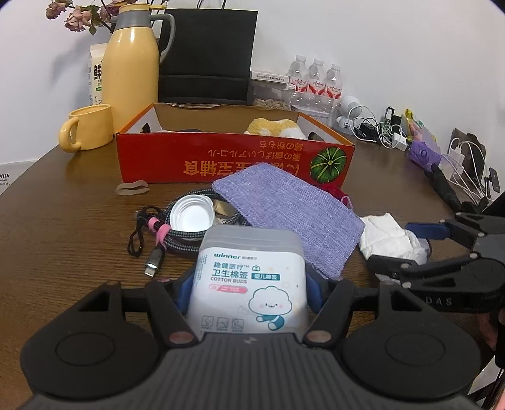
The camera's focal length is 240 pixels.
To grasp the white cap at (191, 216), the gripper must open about 1.6 in.
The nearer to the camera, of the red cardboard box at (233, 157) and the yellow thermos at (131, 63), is the red cardboard box.
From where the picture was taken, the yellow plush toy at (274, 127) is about 16.8 in away.
